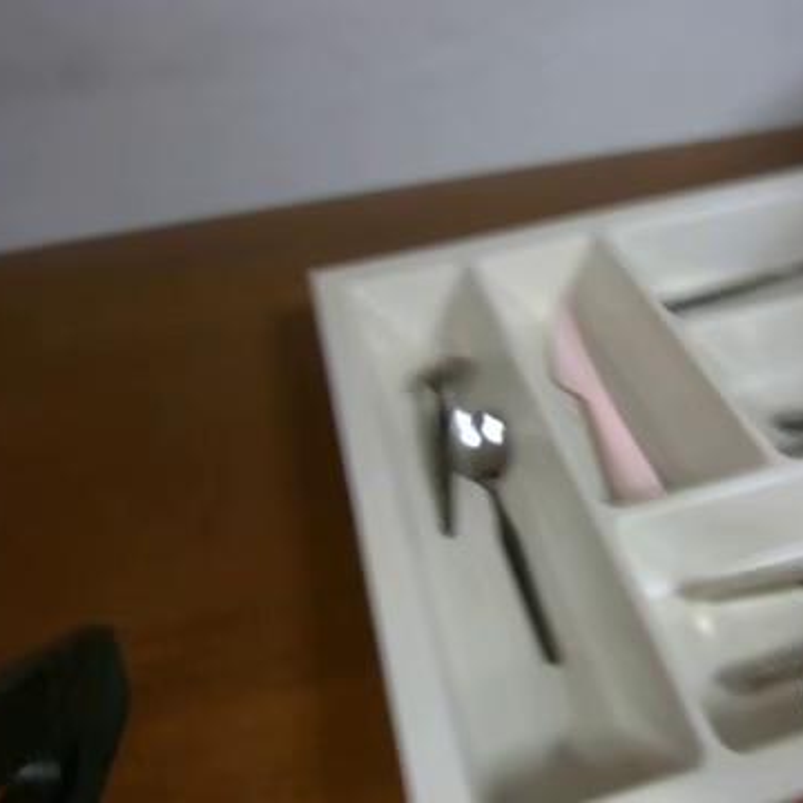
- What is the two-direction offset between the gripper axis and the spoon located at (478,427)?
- 0.1 in to the right; 3.8 in down
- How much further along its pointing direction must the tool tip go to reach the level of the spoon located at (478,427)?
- around 9.8 in
